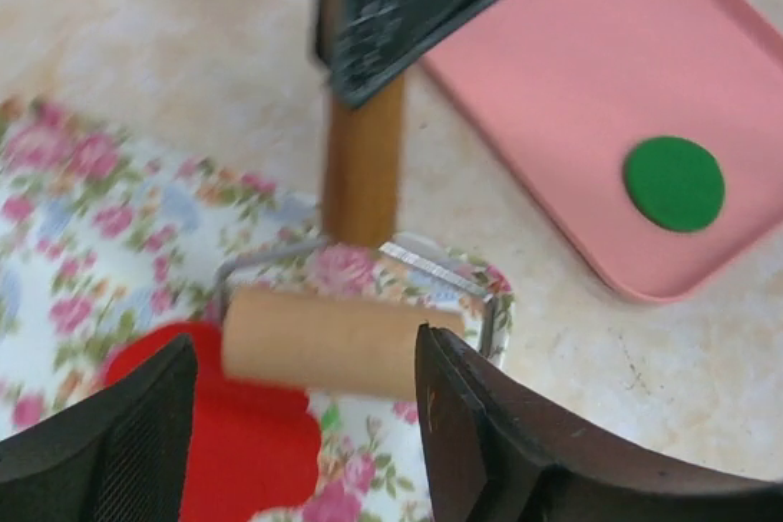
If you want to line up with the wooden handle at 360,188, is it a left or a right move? right
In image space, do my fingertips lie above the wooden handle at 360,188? no
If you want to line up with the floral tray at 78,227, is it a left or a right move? left
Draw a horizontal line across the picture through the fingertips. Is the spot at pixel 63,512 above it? no
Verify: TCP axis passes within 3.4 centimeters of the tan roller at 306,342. no
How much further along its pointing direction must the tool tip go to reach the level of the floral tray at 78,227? 14.0 centimeters
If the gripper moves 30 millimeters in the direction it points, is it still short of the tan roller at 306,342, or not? yes
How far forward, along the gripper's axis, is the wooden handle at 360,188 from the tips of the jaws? 6.9 centimeters
